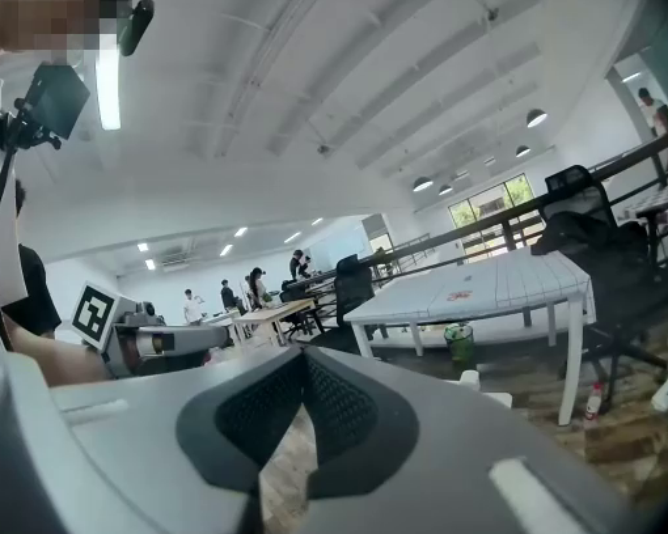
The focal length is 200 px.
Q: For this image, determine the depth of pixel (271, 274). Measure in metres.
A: I'd estimate 5.96 m.
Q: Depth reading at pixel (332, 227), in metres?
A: It's about 5.72 m away.
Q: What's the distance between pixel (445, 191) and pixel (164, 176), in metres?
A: approx 7.21 m
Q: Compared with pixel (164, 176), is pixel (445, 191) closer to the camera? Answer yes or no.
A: no
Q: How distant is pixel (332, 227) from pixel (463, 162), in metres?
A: Roughly 4.68 m in a straight line.
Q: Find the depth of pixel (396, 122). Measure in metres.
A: I'd say 3.95 m.
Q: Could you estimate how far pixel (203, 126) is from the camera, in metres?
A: About 2.03 m from the camera.
